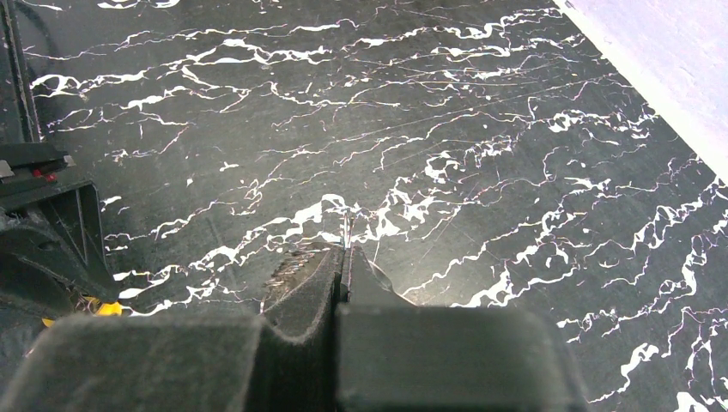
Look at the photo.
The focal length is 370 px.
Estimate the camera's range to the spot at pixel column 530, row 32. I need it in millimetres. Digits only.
541

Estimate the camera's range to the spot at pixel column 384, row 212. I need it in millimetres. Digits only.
344

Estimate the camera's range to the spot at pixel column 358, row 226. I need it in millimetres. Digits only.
332

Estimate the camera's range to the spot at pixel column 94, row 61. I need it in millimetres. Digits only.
351

